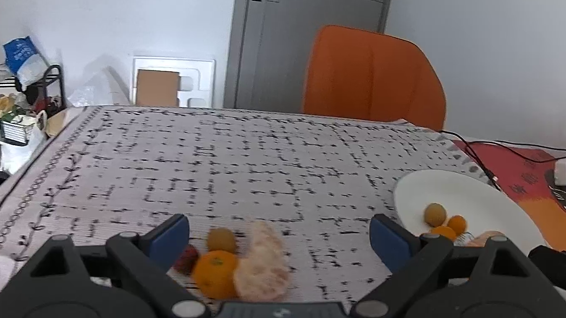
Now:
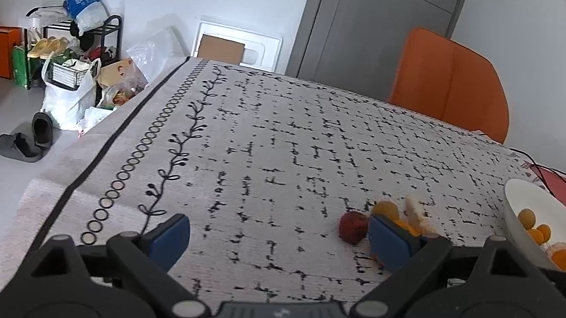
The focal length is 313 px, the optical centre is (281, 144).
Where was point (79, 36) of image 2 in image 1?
[23, 91]
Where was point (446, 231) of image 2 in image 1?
[310, 248]
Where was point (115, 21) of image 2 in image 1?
[55, 71]
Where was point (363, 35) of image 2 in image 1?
[294, 41]
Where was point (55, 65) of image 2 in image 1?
[5, 123]
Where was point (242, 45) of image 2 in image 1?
[177, 73]
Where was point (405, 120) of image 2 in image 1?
[299, 128]
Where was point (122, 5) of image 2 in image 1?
[59, 53]
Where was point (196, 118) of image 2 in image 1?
[72, 170]
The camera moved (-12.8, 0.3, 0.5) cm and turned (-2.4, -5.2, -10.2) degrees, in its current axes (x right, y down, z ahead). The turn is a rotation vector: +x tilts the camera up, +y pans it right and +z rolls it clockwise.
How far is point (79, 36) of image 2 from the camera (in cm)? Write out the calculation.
In image 1: (23, 91)
Lens distortion: too large to triangulate
Estimated depth ≈ 141.2 cm
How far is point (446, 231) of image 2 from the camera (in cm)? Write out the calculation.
In image 1: (310, 248)
Lens distortion: too large to triangulate
Estimated depth ≈ 27.1 cm
